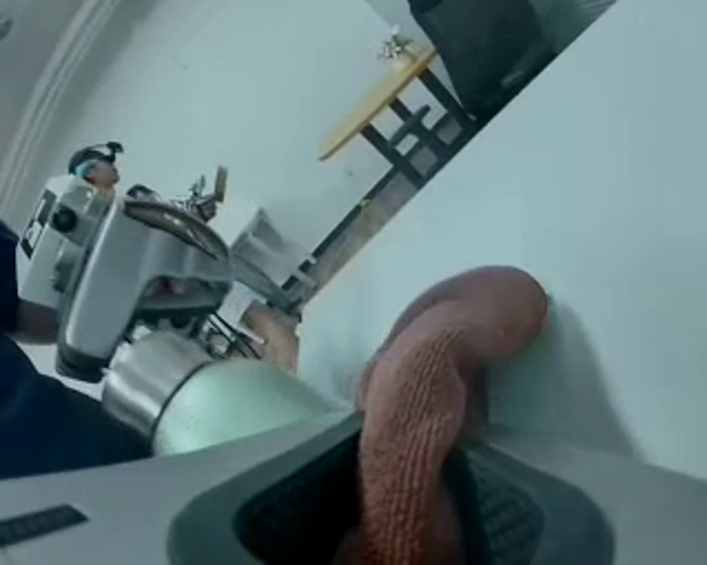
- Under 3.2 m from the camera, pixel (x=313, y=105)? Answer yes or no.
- yes
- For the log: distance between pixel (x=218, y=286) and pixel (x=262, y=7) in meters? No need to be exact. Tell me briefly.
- Around 2.8 m, point to point.
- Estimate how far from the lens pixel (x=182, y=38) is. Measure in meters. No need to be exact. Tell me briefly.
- That's 2.1 m.
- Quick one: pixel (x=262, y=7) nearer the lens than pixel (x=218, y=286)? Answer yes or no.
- no
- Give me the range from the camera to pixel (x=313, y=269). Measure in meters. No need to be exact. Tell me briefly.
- Maybe 2.9 m.
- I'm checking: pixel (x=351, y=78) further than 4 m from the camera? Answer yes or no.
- no
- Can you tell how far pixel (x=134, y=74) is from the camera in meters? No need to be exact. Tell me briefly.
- It's roughly 2.2 m from the lens.
